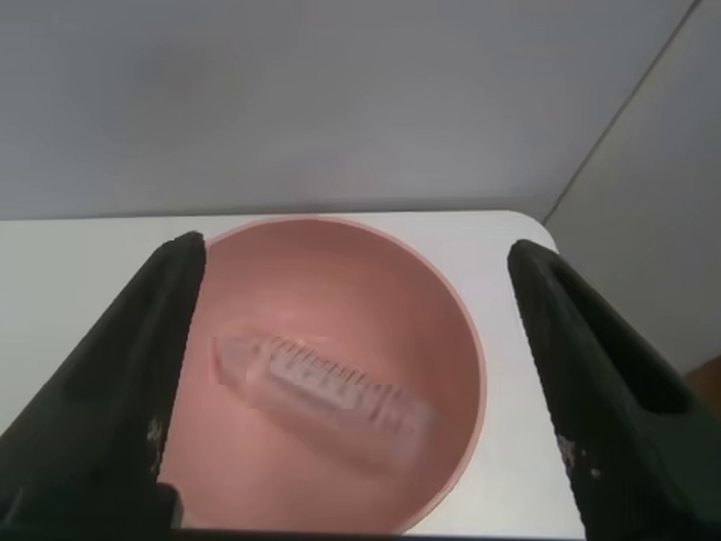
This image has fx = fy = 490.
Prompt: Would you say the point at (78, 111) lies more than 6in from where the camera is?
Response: Yes

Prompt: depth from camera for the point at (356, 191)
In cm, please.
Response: Roughly 32.9cm

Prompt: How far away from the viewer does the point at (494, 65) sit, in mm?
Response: Roughly 261mm

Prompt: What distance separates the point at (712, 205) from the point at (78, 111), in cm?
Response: Roughly 44.5cm

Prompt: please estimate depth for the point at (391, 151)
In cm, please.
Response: Roughly 30.2cm

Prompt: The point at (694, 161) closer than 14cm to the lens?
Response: No

